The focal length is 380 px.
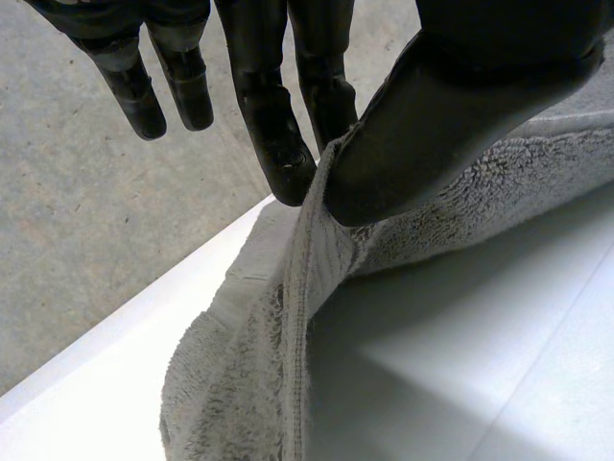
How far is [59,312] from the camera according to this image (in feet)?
1.73

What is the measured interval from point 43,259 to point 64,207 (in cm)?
7.6

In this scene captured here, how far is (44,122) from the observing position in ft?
1.66

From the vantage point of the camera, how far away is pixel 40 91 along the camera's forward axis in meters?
0.50

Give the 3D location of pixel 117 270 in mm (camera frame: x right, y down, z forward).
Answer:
(-285, 55, 561)

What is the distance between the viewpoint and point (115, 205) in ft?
1.82

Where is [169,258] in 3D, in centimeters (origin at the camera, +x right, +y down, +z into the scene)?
(-22.0, 4.0, 59.6)

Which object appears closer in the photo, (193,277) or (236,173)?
(193,277)

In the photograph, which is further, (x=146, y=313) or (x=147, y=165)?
(x=147, y=165)

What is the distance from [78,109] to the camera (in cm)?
52.3

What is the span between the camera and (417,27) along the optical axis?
2.731 feet

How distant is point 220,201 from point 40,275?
0.27m

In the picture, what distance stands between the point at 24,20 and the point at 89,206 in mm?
249

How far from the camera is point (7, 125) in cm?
48.6

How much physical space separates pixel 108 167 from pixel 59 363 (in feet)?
0.90

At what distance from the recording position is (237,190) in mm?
647

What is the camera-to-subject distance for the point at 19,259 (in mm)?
501

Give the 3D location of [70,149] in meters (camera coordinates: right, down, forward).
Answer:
(-0.331, -0.118, 0.521)

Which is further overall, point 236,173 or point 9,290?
point 236,173

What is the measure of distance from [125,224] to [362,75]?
531 millimetres

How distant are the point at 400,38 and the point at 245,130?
0.42 metres
